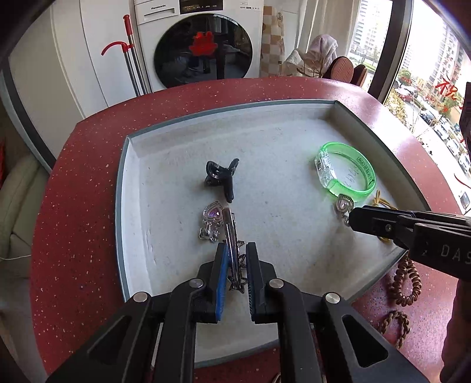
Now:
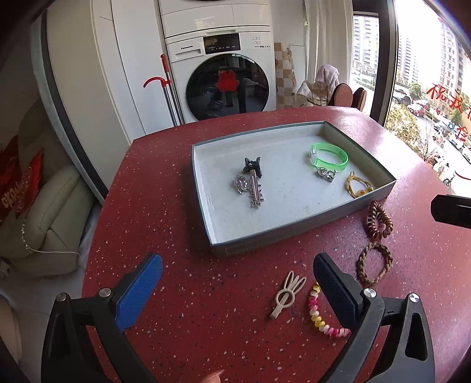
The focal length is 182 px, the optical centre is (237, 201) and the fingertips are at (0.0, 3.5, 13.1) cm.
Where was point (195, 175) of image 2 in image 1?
[122, 194]
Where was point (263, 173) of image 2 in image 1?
[240, 191]
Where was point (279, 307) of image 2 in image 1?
out of view
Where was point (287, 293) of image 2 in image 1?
out of view
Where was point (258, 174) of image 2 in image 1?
[229, 195]
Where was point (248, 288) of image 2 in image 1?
out of view
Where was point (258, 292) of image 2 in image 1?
out of view
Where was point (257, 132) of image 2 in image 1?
[233, 110]
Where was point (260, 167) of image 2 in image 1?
[233, 180]
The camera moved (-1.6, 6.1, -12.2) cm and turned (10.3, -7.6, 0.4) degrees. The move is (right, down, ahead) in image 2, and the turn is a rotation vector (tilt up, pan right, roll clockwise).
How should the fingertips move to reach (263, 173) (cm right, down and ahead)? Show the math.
Same point in image 1: (240, 191)
Lens distortion: small
Corrected for the turn = (240, 191) rotated by (-10.3, 7.6, -0.4) degrees = (265, 224)
Disparity in y = 224 − 173 = 51 px
Pixels from centre = 224 − 201 = 23 px
Depth = (focal length × move down − pixels from centre × move ahead) / disparity = (182 × 6.1 − 23 × (-12.2)) / 51 = (1110.2 − (-280.6)) / 51 = 1390.8 / 51 = 27.3 cm
Right of the camera = (x − centre x) × depth / focal length = (263 − 237) × 27.3 / 182 = 3.9 cm
Down from the camera = (y − centre y) × depth / focal length = (173 − 201) × 27.3 / 182 = -4.2 cm
From the fingertips = (right, down, depth) − fingertips = (3.9, -4.2, 27.3) − (0.0, 3.5, 13.1) = (3.9, -7.7, 14.2) cm
Between the fingers? no
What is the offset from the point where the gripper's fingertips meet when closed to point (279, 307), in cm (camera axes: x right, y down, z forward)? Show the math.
Same point in image 1: out of view, so can't triangulate
Estimated depth ≈ 14.8 cm
Right of the camera ≈ 4.0 cm
Down from the camera ≈ 10.0 cm
From the fingertips = (right, down, depth) − fingertips = (4.0, 10.0, 14.8) − (0.0, 3.5, 13.1) = (4.0, 6.5, 1.7) cm
Between the fingers? no
